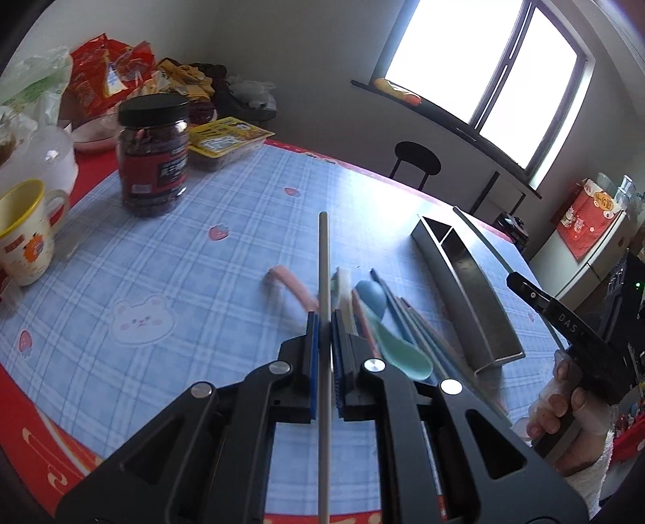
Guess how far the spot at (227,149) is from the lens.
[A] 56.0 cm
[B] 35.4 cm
B
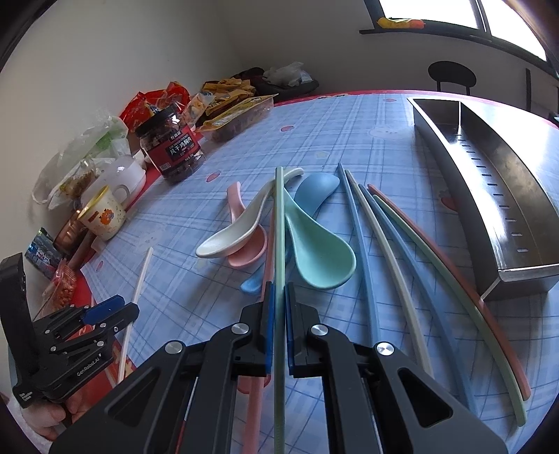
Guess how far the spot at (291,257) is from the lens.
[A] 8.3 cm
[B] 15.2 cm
B
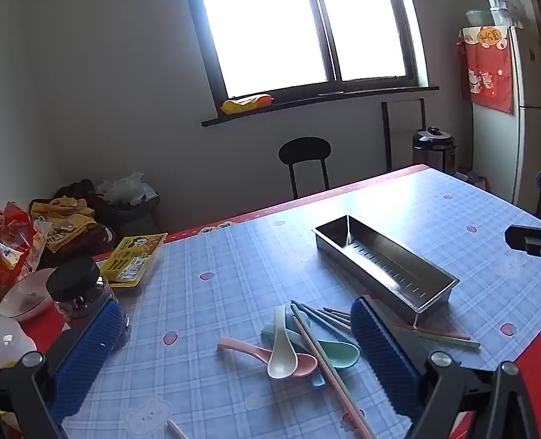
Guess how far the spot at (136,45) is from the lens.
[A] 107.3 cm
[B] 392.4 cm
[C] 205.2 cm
A
